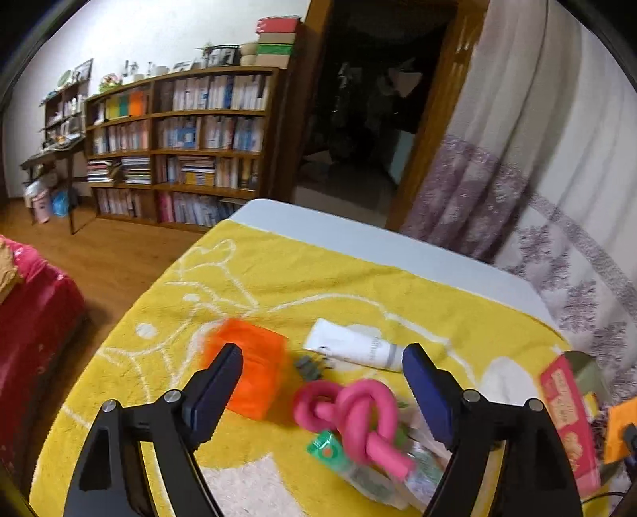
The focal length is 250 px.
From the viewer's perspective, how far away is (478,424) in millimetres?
55

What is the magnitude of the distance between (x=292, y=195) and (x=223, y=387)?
69.18 inches

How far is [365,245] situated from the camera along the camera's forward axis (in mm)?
446

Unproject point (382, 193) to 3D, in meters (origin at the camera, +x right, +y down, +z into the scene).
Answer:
(0.757, -1.081, 2.876)

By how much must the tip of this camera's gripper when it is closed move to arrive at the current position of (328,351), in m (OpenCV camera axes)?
(0.006, 0.038, 0.108)

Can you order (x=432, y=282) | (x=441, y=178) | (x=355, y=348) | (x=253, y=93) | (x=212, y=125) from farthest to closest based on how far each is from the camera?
(x=212, y=125) > (x=253, y=93) > (x=441, y=178) > (x=432, y=282) > (x=355, y=348)

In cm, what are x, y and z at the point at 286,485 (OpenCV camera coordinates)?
(-2.7, 15.3, 13.2)

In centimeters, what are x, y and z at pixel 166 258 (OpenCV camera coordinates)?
(-94.8, -12.8, 126.4)

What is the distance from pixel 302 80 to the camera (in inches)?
41.92

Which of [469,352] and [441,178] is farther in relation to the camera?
[441,178]

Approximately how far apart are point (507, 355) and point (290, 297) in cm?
33.3

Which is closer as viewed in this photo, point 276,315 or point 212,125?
point 276,315

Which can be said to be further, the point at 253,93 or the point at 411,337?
the point at 253,93

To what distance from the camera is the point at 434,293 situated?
36.5 centimetres

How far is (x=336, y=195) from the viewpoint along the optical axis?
8.201 feet

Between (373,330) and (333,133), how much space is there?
12.525 feet

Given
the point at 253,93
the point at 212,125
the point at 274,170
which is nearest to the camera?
the point at 253,93

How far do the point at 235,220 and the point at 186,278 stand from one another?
186 mm

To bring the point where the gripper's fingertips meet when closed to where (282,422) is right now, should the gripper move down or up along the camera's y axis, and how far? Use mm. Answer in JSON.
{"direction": "down", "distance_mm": 83}

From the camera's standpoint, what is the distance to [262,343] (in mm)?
170

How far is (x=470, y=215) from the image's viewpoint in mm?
627

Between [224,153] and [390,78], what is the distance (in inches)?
90.59

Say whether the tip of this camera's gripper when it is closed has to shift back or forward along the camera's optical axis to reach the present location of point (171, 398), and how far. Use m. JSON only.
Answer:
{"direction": "back", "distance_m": 0.064}

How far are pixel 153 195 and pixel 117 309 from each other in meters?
0.864

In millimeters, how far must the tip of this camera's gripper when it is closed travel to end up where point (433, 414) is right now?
72

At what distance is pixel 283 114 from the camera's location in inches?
47.46

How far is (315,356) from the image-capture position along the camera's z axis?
23.5 cm
